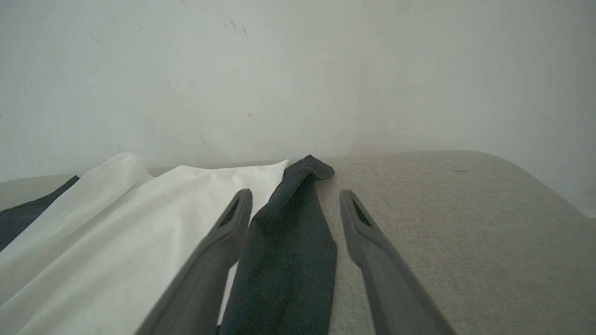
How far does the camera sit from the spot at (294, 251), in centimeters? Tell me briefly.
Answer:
The distance between the lens and the spot at (294, 251) is 18.9 cm.
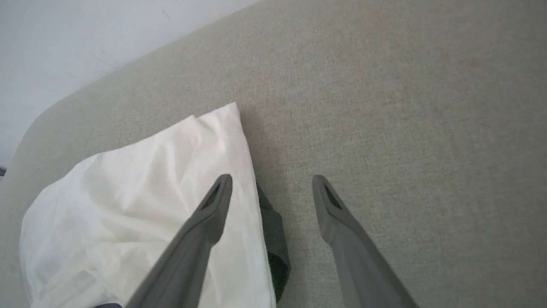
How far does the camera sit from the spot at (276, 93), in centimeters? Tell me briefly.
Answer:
The distance between the lens and the spot at (276, 93) is 21.0 cm.
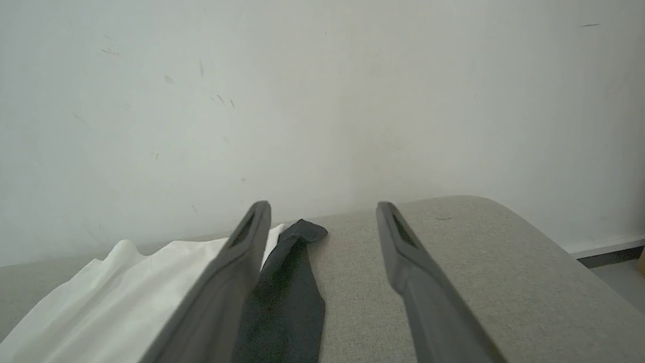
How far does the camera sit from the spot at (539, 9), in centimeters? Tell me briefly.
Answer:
The distance between the lens and the spot at (539, 9) is 43.0 cm.
